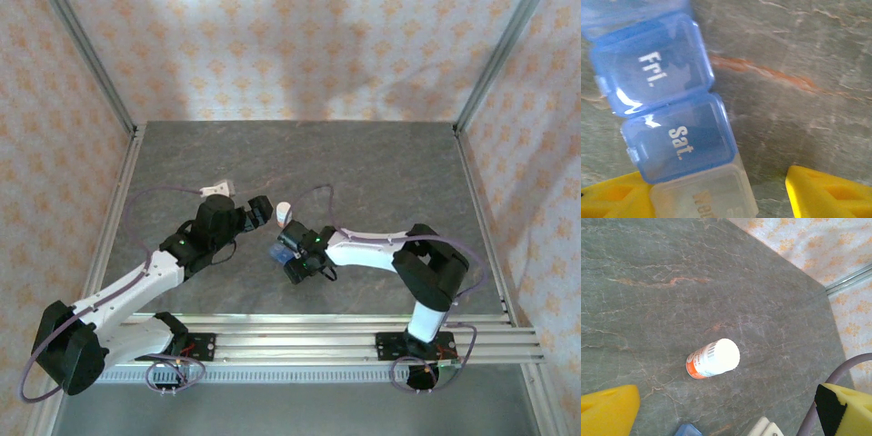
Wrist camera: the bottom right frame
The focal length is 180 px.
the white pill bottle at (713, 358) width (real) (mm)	41
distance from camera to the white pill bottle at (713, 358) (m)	0.221
